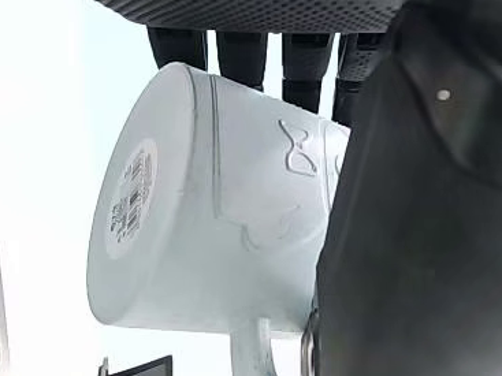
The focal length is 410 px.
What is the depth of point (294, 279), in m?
0.09
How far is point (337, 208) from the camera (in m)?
0.06
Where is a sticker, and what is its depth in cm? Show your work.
Location: (130, 203)
Endpoints: (117, 257), (145, 140)
Apparent size = √((145 − 117)² + (257 − 140)²) = 120 px
True size ≈ 2.9 cm
Depth = focal length × true size ÷ apparent size = 410 × 2.9 ÷ 120 = 9.9 cm
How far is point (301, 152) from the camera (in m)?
0.10
